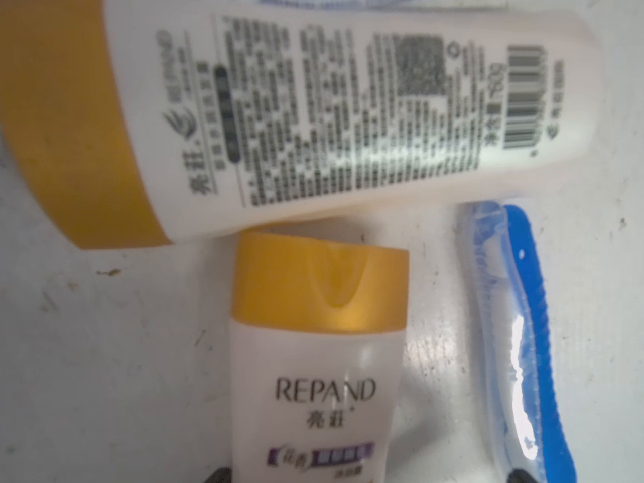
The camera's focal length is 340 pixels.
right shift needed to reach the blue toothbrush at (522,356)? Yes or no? yes
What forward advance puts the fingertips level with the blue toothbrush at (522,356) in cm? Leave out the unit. 2.1
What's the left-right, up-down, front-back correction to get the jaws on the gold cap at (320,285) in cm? 0.6 to the left, then 5.9 up, then 0.5 back
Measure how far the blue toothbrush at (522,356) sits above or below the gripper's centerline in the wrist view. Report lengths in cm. 2.4 up
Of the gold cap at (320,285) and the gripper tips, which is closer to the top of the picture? the gold cap at (320,285)
